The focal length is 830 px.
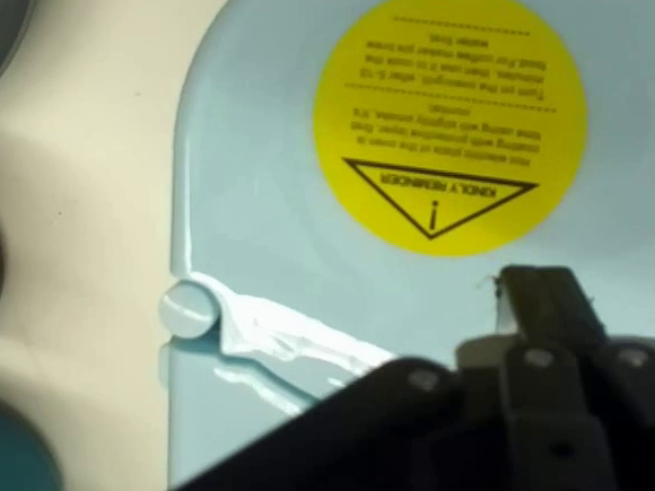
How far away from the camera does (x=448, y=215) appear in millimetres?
202

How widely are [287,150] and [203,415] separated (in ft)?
0.256

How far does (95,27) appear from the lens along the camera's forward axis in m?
0.420

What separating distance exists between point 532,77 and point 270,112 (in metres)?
0.064

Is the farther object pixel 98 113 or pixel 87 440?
pixel 87 440

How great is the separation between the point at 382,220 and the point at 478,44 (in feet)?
0.160

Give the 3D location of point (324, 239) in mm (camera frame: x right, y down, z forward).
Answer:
(-1, -2, 210)

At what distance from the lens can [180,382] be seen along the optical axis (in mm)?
229

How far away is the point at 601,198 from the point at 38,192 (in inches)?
13.26

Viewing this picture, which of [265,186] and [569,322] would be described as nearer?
[569,322]

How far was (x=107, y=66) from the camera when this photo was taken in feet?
1.395

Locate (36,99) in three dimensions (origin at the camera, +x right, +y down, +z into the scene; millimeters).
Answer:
(-150, -76, 437)

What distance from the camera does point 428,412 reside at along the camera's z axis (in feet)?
0.376

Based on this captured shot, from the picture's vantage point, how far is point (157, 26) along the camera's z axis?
41.5 cm

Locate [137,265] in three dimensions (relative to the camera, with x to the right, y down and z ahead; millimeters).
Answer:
(-102, 11, 455)

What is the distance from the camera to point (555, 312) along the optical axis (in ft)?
0.472

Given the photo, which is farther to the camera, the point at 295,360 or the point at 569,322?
the point at 295,360

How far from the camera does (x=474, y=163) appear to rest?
0.649ft

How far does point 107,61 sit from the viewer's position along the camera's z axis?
424mm

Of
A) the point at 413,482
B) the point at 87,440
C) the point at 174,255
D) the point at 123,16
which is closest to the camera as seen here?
the point at 413,482

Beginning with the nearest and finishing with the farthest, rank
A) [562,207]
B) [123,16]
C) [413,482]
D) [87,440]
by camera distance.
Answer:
1. [413,482]
2. [562,207]
3. [123,16]
4. [87,440]

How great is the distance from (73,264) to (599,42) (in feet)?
1.129

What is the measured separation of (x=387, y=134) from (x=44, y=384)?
13.80 inches
